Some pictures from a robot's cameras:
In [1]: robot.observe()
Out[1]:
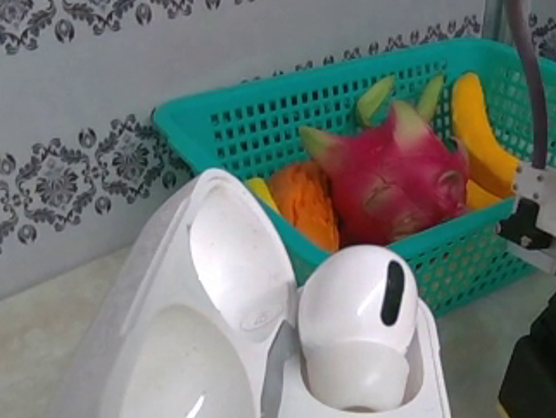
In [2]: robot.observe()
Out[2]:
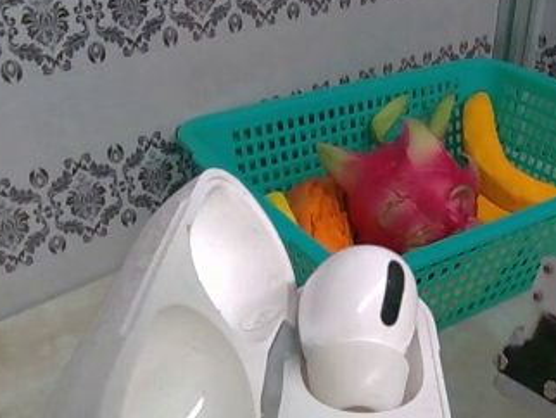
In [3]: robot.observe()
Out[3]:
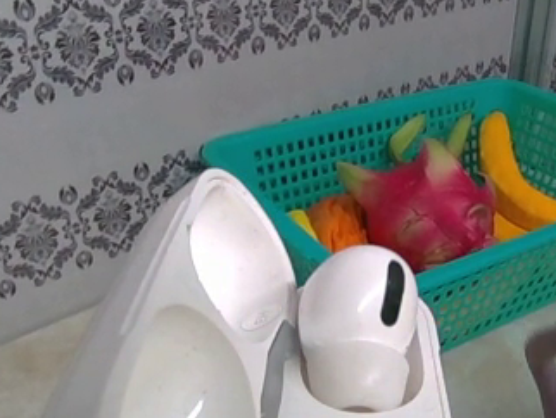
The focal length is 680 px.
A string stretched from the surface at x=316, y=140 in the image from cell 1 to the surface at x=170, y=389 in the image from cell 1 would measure 45.8 cm.
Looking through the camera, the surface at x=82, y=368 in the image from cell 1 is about 5.8 cm away.
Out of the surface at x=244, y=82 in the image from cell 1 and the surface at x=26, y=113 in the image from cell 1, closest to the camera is the surface at x=26, y=113 in the image from cell 1.
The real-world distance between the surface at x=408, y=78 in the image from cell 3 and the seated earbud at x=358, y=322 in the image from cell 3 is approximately 64.8 cm.
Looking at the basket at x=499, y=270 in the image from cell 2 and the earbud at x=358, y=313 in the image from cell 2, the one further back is the basket.
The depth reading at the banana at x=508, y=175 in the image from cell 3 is 58.2 cm.
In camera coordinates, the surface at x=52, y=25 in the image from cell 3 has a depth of 47.4 cm.
